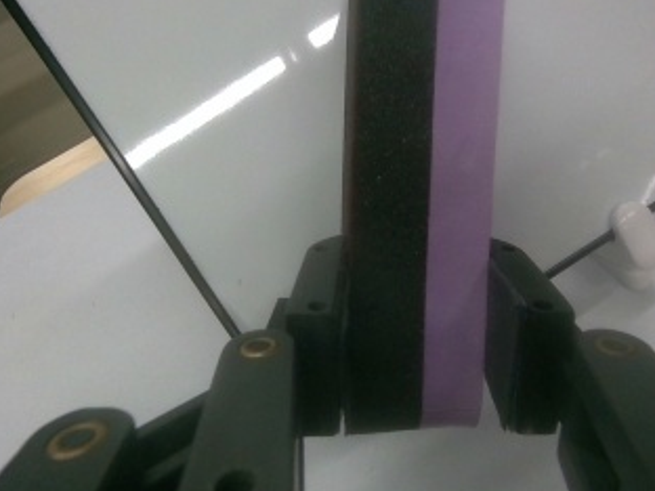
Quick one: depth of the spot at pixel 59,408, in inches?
8.7
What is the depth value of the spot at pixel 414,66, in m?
0.073
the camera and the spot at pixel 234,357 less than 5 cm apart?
No.
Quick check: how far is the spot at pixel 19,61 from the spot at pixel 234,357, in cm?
134.1
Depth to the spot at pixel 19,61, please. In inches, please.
44.1
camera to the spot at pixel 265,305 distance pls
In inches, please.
5.4
